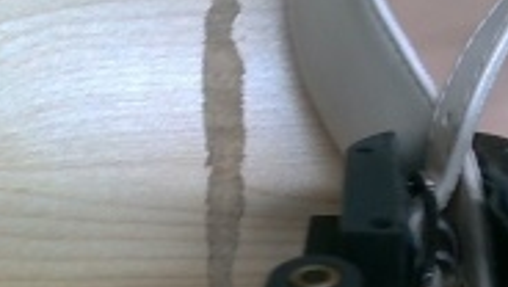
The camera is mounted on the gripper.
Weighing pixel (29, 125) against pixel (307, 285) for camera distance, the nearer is pixel (307, 285).
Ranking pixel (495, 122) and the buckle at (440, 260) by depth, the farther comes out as pixel (495, 122).
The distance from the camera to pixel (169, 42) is 14.6 centimetres.
